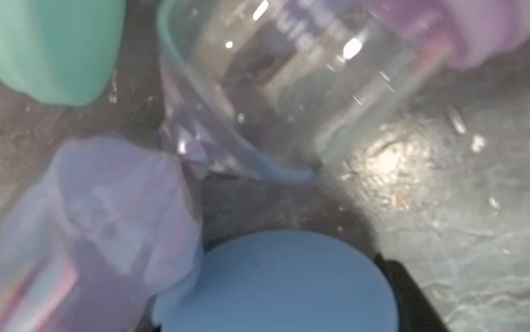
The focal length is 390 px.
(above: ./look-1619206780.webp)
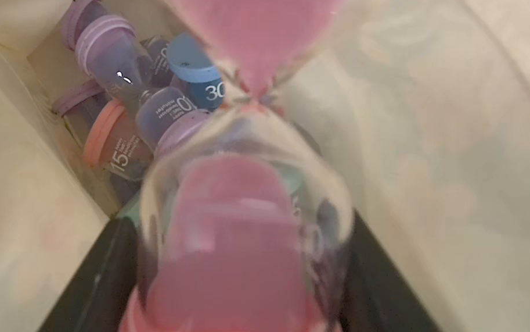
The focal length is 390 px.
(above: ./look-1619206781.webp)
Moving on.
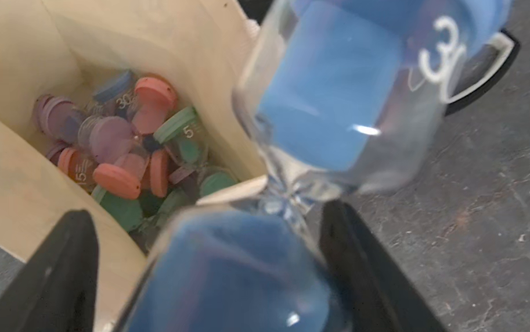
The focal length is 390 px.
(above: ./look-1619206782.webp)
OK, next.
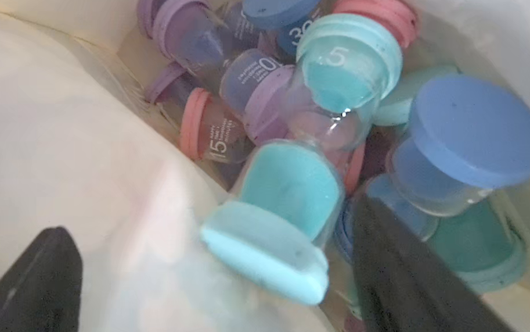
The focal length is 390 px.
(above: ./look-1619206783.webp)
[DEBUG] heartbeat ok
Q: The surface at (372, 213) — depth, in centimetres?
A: The camera depth at the surface at (372, 213) is 9.7cm.
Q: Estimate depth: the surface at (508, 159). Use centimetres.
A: Relative to the camera, the surface at (508, 159) sits at a depth of 14.2cm.
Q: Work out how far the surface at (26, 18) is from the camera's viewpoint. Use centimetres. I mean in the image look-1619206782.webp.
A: The surface at (26, 18) is at a depth of 31.0cm.
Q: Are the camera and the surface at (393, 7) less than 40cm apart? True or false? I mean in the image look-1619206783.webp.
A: true
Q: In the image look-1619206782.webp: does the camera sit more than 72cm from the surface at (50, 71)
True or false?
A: false
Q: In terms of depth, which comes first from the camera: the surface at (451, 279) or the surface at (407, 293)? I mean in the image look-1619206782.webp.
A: Between the surface at (451, 279) and the surface at (407, 293), the one closer to the camera is the surface at (407, 293).
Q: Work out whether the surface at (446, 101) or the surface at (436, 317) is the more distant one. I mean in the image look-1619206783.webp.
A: Between the surface at (446, 101) and the surface at (436, 317), the greater distance from the camera belongs to the surface at (446, 101).
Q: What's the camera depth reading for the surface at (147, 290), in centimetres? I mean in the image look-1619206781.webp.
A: The camera is separated from the surface at (147, 290) by 7.7cm.
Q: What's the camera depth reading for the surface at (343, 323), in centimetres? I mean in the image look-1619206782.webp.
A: The surface at (343, 323) is at a depth of 8.3cm.
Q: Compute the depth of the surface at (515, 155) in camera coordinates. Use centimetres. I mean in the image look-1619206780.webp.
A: Measured from the camera, the surface at (515, 155) is 10.2cm away.
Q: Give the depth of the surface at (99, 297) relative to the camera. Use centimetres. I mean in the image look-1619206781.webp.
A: The surface at (99, 297) appears at a camera distance of 6.8cm.
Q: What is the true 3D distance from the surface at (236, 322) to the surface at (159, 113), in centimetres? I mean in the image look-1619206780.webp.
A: The Euclidean distance from the surface at (236, 322) to the surface at (159, 113) measures 4.6cm.
